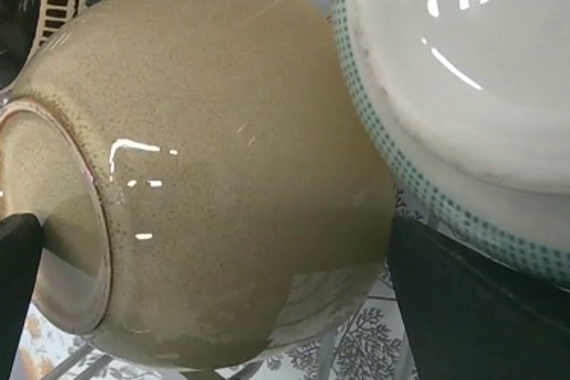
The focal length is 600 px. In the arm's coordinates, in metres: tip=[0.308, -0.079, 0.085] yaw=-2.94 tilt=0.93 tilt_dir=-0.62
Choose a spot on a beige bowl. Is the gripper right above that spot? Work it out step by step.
Beige bowl: at (186, 145)
Going straight down, the gripper lands at: (213, 229)
Offset right in the picture ≈ 0.012 m, ignoring height (the point only appears left of the landing spot because of the viewpoint)
Offset up in the picture ≈ 0.027 m
Picture right, in the arm's axes = (cos(yaw), sin(yaw)) = (cos(-2.94), sin(-2.94)) = (-0.980, -0.200)
Picture up, in the arm's axes = (-sin(yaw), cos(yaw)) = (0.200, -0.980)
Move = offset right × picture right + offset up × picture up = 0.012 × (-0.980, -0.200) + 0.027 × (0.200, -0.980) = (-0.006, -0.029) m
New position = tip + move = (0.308, -0.079) + (-0.006, -0.029) = (0.302, -0.108) m
Length of the move = √((-0.006)² + (-0.029)²) = 0.030 m
Lined up (within 0.02 m)? 0.030 ≥ 0.02, so no
